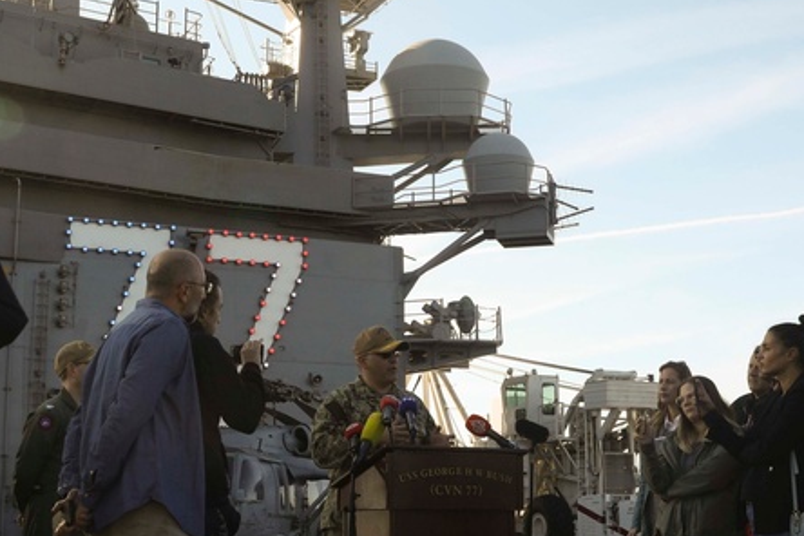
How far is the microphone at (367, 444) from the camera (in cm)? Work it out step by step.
Edges: (387, 425), (351, 466)
Physical size across the line of sight ≈ 24.9 cm
Size in pixels = √((387 - 351)² + (466 - 425)²) = 55 px
Focal length ≈ 1270 px
Distance from the camera = focal length · physical size / size in pixels = 1270 · 24.9 / 55 = 575.0 cm
